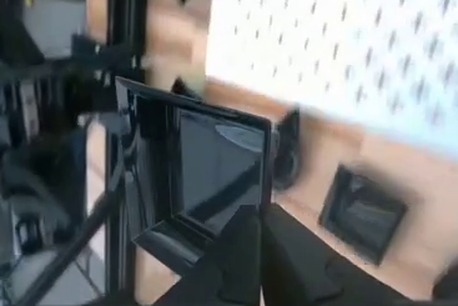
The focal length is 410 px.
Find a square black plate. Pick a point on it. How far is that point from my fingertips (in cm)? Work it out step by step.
Where the fingertips would meet: at (262, 221), depth ≈ 10.9 cm
Square black plate: at (362, 214), depth ≈ 32.0 cm
Ahead = object depth - fingertip depth = 32.0 - 10.9 = 21.1 cm
Right of the fingertips ≈ 10.0 cm
Down from the fingertips ≈ 3.0 cm
Total distance = √(ahead² + right² + down²) = √(21.1² + 10.0² + 3.0²) = 23.5 cm
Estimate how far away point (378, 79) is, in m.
0.16
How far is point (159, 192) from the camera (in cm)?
15.3
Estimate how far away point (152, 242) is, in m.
0.15
